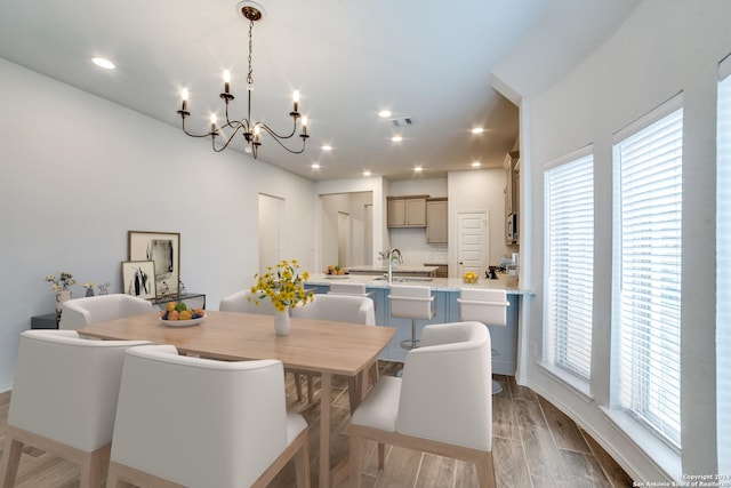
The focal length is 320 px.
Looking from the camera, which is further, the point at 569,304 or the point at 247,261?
the point at 247,261

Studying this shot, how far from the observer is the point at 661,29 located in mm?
1586

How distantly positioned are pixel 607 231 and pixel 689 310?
2.66 feet

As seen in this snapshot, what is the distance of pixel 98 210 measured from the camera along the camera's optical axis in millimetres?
3344

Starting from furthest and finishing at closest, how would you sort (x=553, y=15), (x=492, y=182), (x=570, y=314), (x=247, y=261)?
(x=492, y=182)
(x=247, y=261)
(x=570, y=314)
(x=553, y=15)

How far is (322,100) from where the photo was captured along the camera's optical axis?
11.2 feet

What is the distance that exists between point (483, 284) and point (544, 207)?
1121mm

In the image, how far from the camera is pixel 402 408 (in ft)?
4.47

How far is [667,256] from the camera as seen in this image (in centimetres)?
165

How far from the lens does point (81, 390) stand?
1.24m

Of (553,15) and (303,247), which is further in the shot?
(303,247)

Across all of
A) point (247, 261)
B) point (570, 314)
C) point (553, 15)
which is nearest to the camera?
point (553, 15)

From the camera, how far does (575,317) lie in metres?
2.51

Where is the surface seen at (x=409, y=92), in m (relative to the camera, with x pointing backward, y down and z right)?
(-3.24, -1.53, 0.44)

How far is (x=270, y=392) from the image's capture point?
3.77 feet

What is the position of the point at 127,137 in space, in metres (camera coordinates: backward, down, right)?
(-3.61, -1.19, -2.67)

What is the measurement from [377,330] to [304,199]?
5712mm

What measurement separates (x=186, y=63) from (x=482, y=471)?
3.42 meters

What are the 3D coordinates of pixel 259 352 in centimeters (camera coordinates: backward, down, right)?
(-154, 52, -51)

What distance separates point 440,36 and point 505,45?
56 centimetres

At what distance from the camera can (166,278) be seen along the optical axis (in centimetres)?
403

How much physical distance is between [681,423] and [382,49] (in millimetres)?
2853
